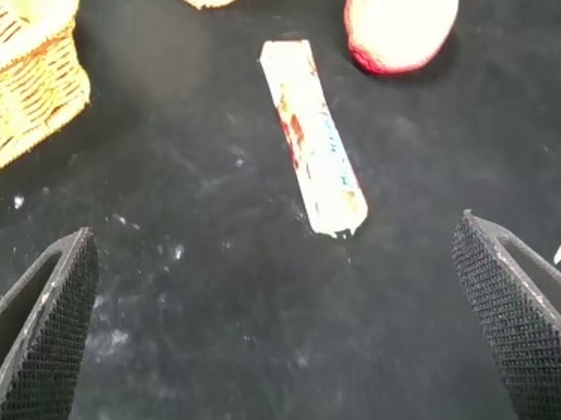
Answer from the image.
Prompt: Find the true width of the candy stick at 314,136. Measure in inches. Format: JSON
Response: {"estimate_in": 1.1}

Prompt: In the actual world, the reddish peach at 401,23 is how far from the candy stick at 314,136, in inches? Format: JSON
Response: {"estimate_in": 3.4}

Prompt: What depth would a depth sensor at the camera report for the reddish peach at 401,23, in inches? Format: JSON
Response: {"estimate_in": 11.2}

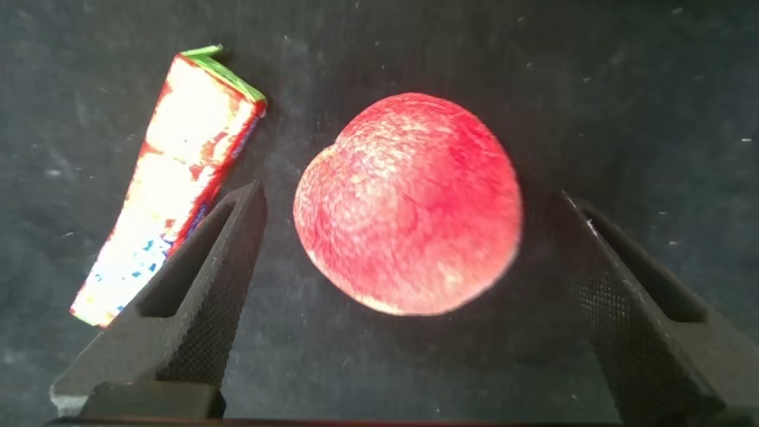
Prompt: Find the true width of the red peach at 408,203. Measure in inches. Format: JSON
Response: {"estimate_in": 2.4}

Prompt: What depth would a depth sensor at the camera report for the red peach at 408,203, in inches? Format: JSON
Response: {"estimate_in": 3.6}

